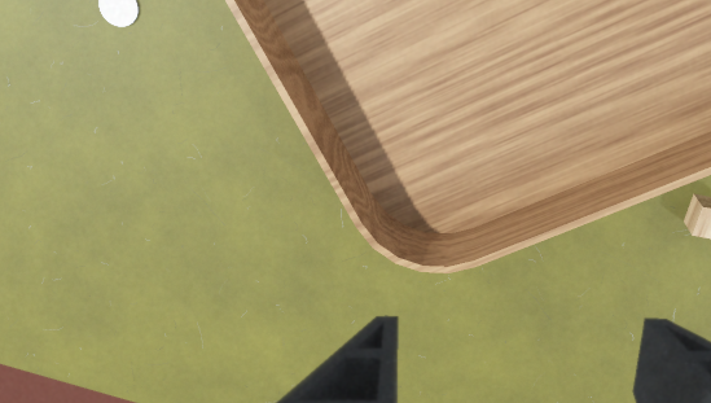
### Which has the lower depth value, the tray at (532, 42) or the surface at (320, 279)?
The tray at (532, 42), by the look of it.

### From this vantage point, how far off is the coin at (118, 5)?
About 17.6 inches.

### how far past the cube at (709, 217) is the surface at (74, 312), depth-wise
Close to 4.9 inches.

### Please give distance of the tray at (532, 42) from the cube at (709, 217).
Around 5.9 inches, point to point.

